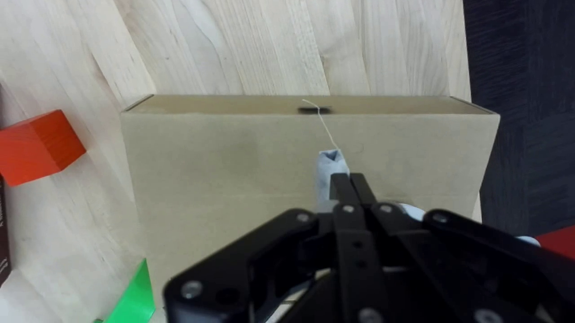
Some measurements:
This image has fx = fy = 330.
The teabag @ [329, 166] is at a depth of 178 millimeters.
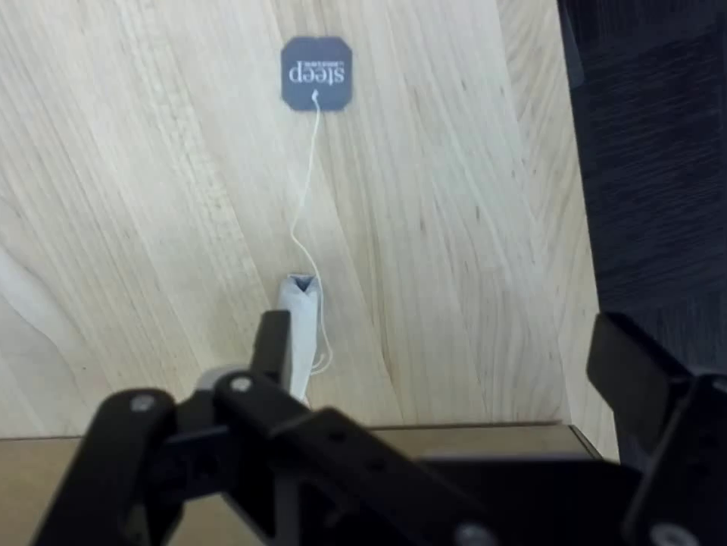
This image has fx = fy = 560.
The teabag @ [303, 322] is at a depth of 242 millimeters.
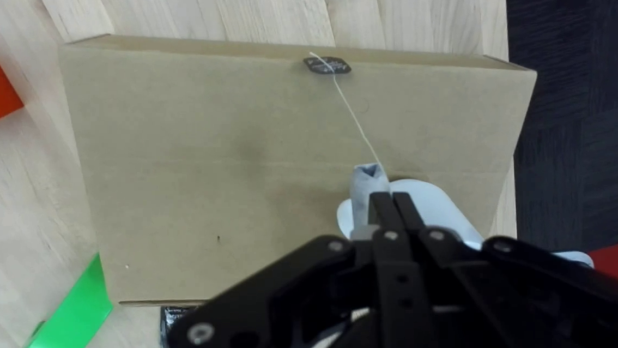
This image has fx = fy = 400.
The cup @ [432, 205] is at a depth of 263 millimeters.
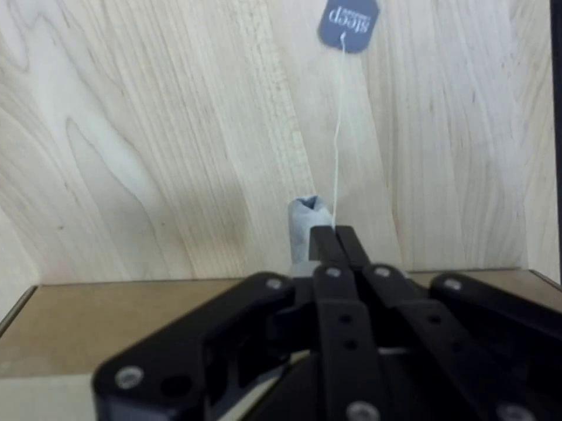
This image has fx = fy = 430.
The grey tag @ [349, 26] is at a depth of 228 millimeters.
